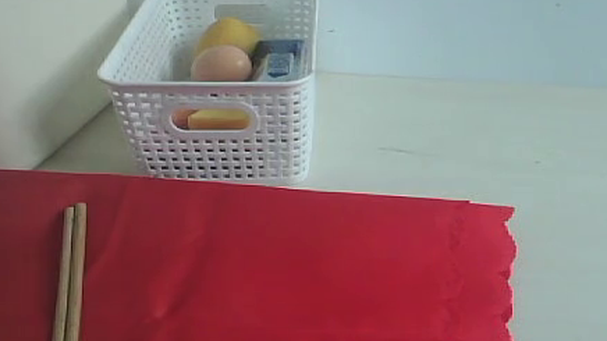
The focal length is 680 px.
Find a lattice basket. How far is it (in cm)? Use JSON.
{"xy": [169, 7], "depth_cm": 63.3}
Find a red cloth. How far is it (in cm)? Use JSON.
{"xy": [240, 302], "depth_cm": 41.7}
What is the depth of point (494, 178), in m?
0.542
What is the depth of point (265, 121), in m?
0.490
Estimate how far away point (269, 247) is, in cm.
45.3
